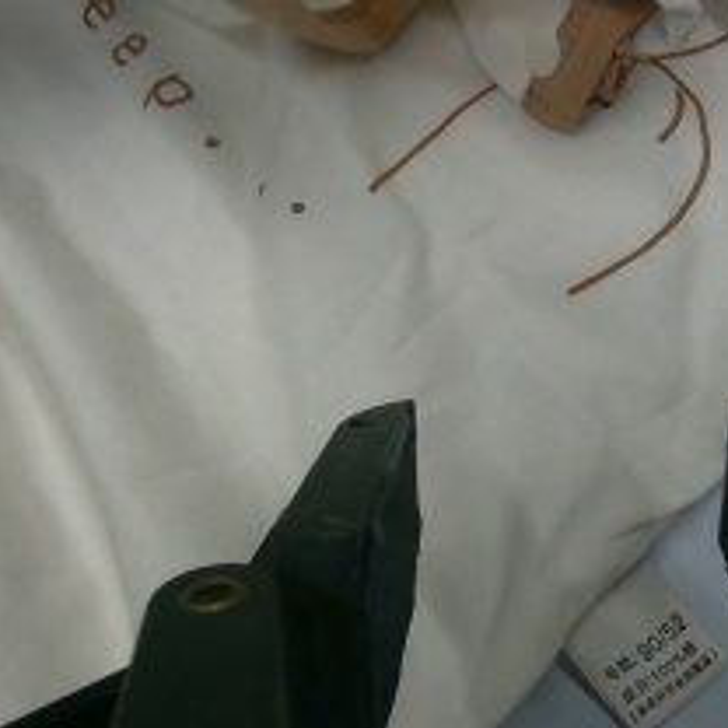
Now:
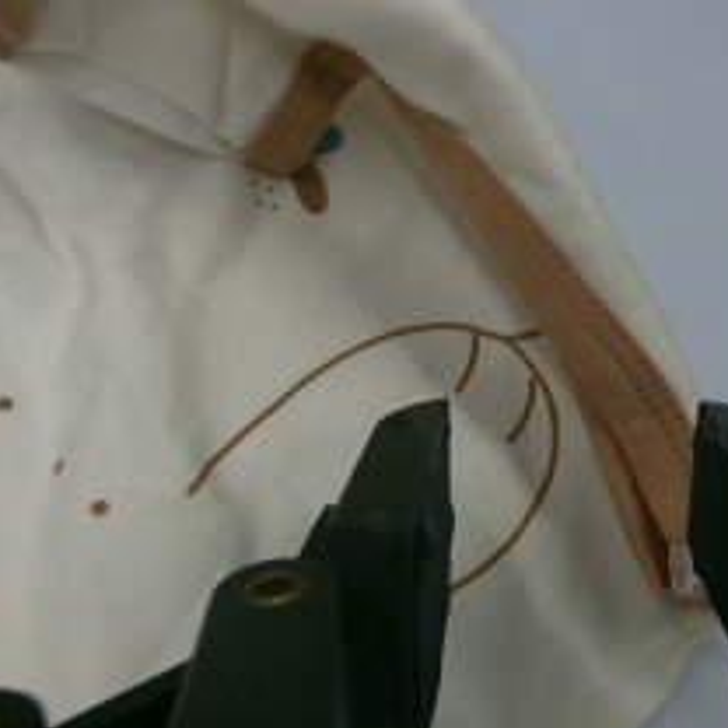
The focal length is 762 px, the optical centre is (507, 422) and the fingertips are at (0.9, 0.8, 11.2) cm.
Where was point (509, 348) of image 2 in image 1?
[654, 70]
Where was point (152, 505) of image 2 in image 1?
[341, 201]
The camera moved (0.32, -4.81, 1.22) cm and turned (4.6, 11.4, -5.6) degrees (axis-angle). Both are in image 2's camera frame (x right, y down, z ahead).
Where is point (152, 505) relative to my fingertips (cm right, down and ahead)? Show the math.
Match in image 1: (341, 201)
Lens distortion: small
Without the rotation = (341, 201) rotated by (-4.6, -11.4, 5.6) degrees = (199, 231)
Disparity in y = 231 - 505 = -274 px
Pixels from centre = 231 - 422 = -191 px
Depth = (focal length * move down - pixels from centre * move ahead) / disparity = (762 * (-4.81) - (-191) * 1.22) / (-274) = (-3665.22 - (-233.02)) / (-274) = -3432.2 / (-274) = 12.5 cm
Right of the camera = (x - centre x) * depth / focal length = (152 - 507) * 12.5 / 762 = -5.8 cm
Down from the camera = (y - centre y) * depth / focal length = (505 - 422) * 12.5 / 762 = 1.4 cm
From the fingertips = (right, down, depth) - fingertips = (-5.8, 1.4, 12.5) - (0.9, 0.8, 11.2) = (-6.7, 0.6, 1.3) cm
Between the fingers? no
